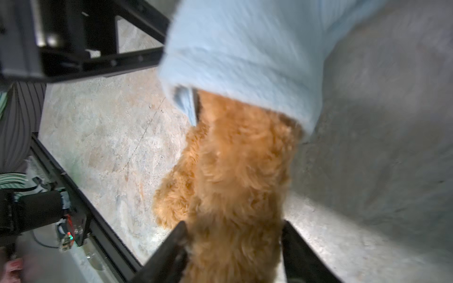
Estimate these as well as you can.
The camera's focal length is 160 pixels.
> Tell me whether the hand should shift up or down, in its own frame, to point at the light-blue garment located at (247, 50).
up
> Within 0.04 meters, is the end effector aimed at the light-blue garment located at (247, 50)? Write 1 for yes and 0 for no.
0
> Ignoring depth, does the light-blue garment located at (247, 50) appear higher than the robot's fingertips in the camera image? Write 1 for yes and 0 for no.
1
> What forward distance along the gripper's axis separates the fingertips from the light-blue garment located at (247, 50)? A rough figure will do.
0.01 meters
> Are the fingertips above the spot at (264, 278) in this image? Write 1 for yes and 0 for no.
1
